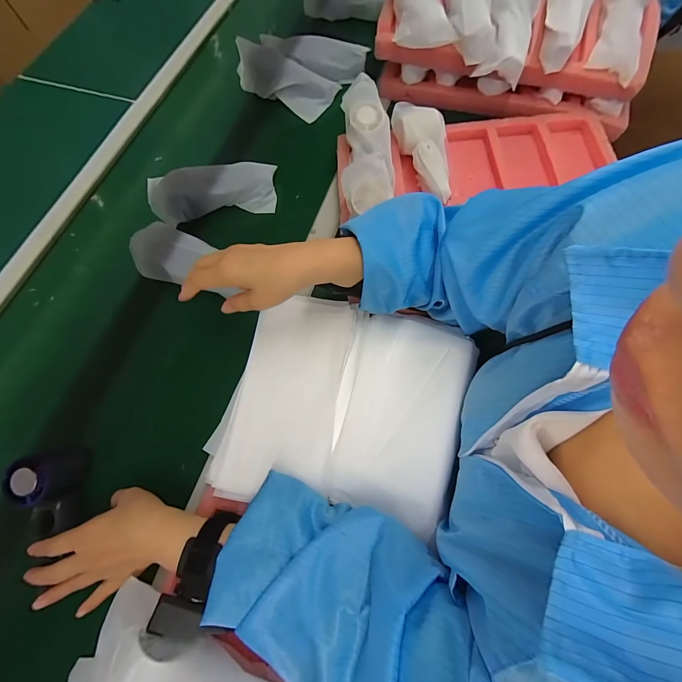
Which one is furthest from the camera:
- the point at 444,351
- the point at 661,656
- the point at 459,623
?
the point at 444,351

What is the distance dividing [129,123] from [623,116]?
0.831m

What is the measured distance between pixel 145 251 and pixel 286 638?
47.4cm

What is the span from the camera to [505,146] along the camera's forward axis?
1.777 ft

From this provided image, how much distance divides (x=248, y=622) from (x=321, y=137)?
68.4 centimetres

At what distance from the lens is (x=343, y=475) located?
362mm

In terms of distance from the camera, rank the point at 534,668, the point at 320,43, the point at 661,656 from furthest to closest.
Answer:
the point at 320,43, the point at 534,668, the point at 661,656

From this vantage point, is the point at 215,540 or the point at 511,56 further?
the point at 511,56

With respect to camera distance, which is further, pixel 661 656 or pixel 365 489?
pixel 365 489

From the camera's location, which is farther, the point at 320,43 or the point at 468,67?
the point at 320,43

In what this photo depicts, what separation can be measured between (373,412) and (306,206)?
0.366 meters

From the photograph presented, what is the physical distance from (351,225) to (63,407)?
441mm

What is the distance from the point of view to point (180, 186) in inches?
19.15

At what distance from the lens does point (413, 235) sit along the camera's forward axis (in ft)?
1.145

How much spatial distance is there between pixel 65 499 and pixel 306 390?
304 millimetres

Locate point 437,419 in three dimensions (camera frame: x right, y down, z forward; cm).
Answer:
(11.2, 9.1, 37.9)

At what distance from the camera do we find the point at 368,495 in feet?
1.164

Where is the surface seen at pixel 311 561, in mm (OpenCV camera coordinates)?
(-26, 191, 283)

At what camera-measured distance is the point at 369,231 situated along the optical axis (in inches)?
13.77

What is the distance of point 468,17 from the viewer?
0.460 metres

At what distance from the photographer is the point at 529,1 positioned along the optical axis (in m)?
0.469

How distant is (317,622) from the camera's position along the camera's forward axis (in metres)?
0.258

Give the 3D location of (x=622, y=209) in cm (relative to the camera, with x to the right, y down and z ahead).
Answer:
(16.7, -7.8, 19.1)
